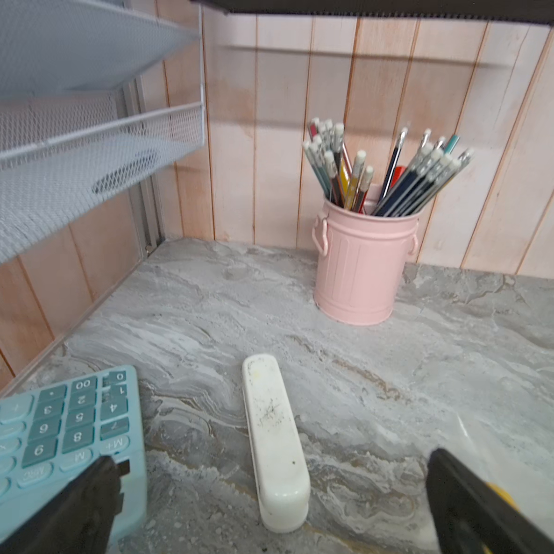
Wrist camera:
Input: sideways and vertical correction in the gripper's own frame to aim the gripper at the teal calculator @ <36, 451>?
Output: 5.8 inches left; 3.4 inches down
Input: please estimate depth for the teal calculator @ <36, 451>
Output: approx. 7.8 inches
